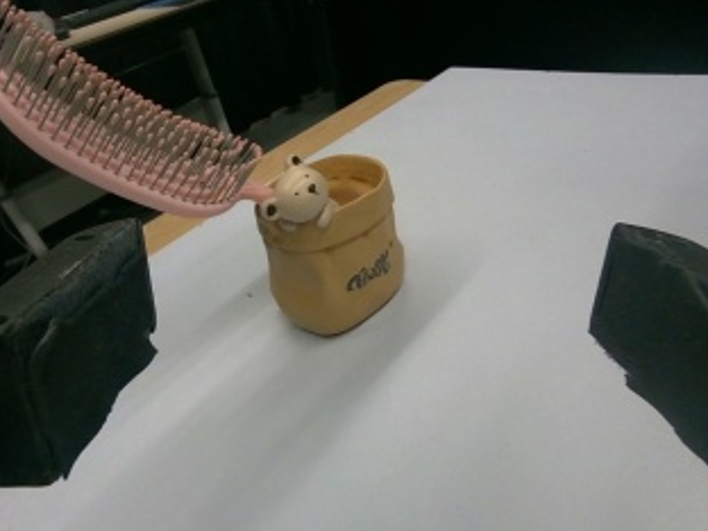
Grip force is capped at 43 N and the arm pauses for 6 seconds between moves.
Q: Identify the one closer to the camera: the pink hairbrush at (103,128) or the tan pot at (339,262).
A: pink hairbrush
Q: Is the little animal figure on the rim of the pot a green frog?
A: No, it's a cream-coloured bear with dark ears.
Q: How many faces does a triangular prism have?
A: Five faces
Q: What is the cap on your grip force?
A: 43 N
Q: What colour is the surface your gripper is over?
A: The surface is white.
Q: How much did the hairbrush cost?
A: I can't tell from here.
